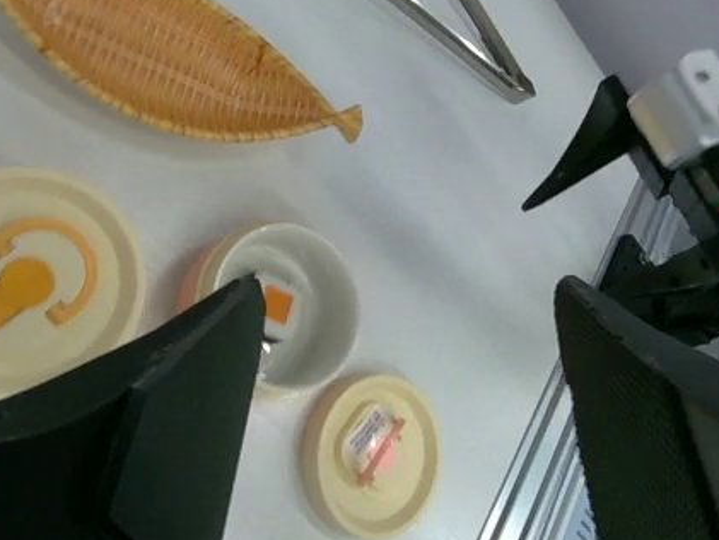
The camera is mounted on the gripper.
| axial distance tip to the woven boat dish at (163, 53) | 29.6 centimetres |
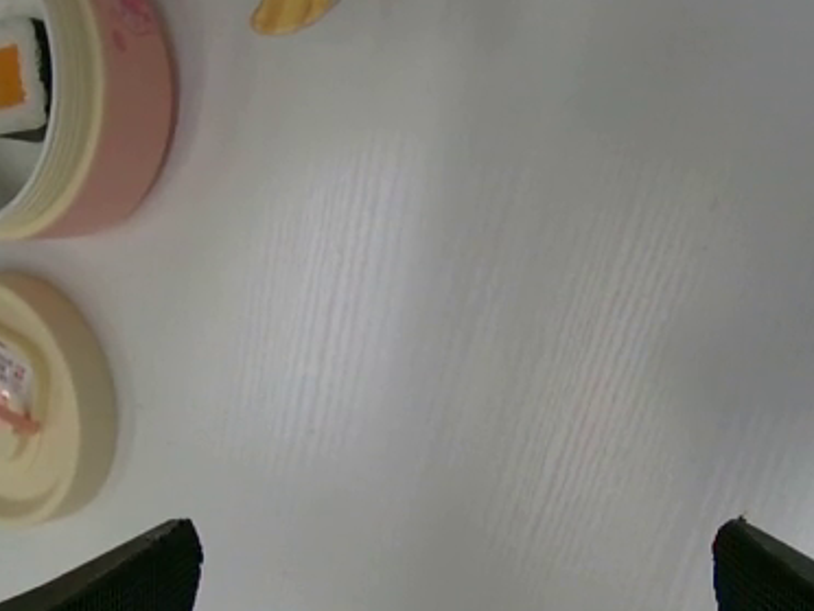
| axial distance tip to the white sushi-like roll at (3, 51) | 22.9 centimetres |
